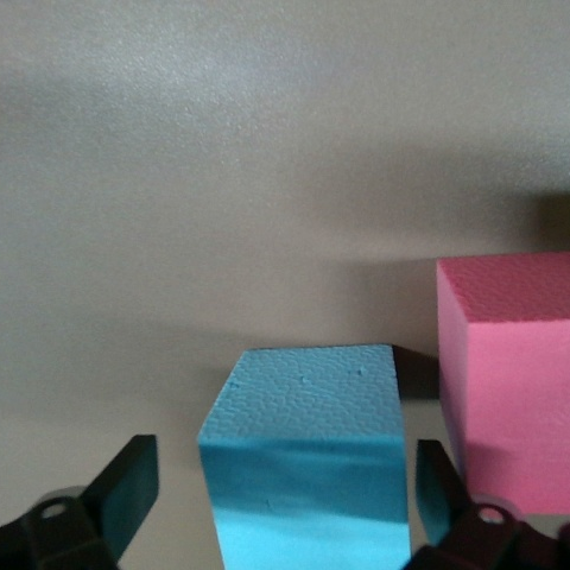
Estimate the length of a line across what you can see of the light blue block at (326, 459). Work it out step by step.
Actual size ≈ 5.8 cm
Edge pixels: (202, 464), (403, 456)
Size in pixels = sqrt((403 - 202)^2 + (464 - 456)^2) = 201 px
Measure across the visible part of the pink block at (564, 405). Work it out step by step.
Actual size ≈ 8.2 cm
Edge pixels: (564, 253), (564, 512)
Size in pixels = 512 - 253 = 259 px
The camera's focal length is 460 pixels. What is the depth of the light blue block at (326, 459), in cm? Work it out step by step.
Distance = focal length * actual size / size in pixels = 460 * 5.8 / 201 = 13.3 cm
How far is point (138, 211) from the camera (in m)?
0.174
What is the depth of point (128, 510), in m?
0.130
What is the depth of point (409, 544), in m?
0.138
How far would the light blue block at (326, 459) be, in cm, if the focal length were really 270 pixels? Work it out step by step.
Distance = focal length * actual size / size in pixels = 270 * 5.8 / 201 = 7.8 cm
